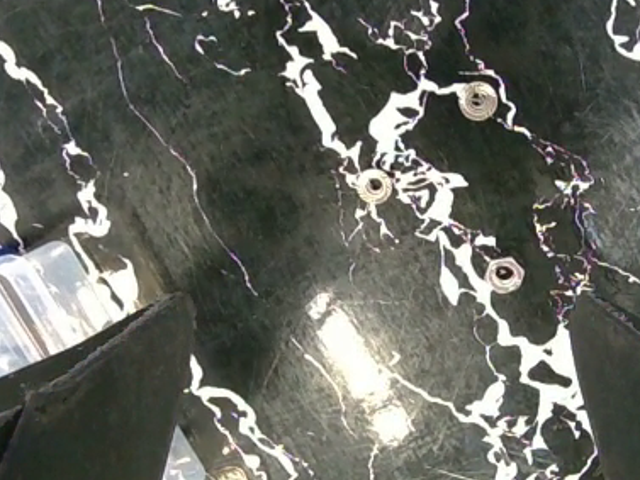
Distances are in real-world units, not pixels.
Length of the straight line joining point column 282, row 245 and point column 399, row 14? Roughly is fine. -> ~10 cm
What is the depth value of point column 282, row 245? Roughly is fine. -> ~27 cm
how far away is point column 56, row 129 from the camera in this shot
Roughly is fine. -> ~28 cm
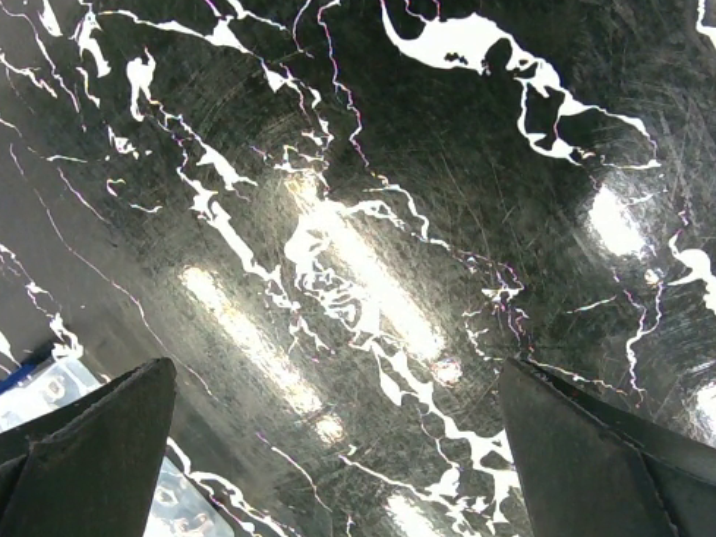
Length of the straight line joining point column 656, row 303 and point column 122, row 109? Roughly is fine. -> ~19 cm
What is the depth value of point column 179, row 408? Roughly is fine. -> ~26 cm
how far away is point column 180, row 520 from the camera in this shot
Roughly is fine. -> ~28 cm
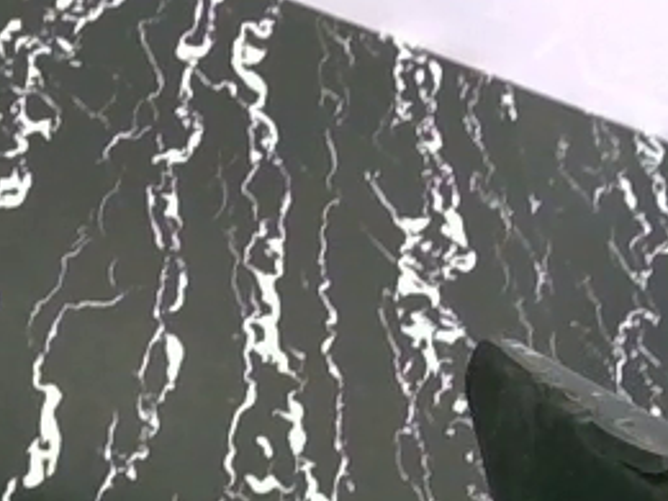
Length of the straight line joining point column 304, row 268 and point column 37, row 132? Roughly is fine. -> ~17 cm
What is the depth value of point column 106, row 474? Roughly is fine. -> ~45 cm
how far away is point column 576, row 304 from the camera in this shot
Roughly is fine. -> ~68 cm
